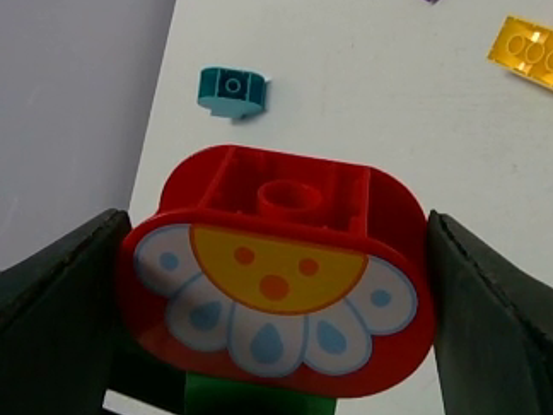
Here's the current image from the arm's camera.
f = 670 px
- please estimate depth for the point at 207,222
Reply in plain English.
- Estimated at 0.122 metres.
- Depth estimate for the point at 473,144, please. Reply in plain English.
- Its depth is about 0.435 metres.
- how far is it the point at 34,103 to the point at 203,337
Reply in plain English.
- ~0.789 metres
